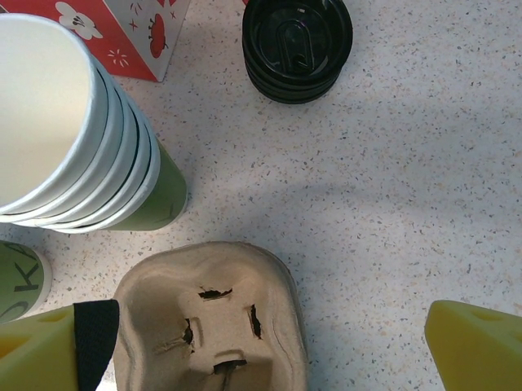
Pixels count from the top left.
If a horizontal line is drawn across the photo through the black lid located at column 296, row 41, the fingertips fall below it.
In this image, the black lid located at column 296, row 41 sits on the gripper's right.
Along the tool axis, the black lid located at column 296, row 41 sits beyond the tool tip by 22.4 cm.
